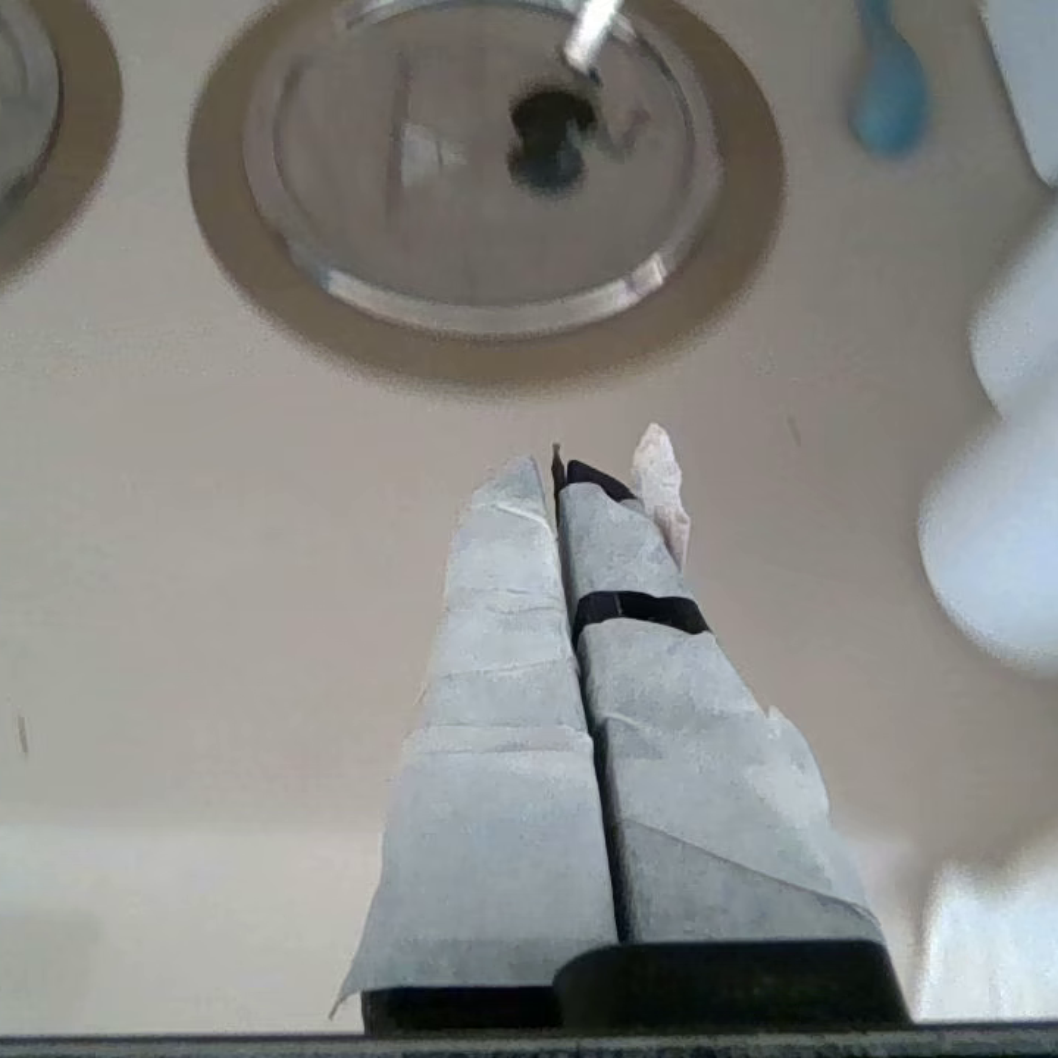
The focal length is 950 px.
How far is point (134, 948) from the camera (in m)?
0.344
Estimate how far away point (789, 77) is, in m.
0.535
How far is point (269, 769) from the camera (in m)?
0.371
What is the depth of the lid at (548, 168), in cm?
48.9
